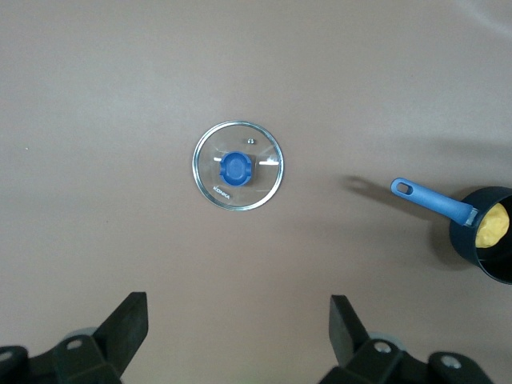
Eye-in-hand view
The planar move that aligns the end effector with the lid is 2.6 centimetres to the left and 8.0 centimetres up.
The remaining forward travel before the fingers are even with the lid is 38.5 centimetres.
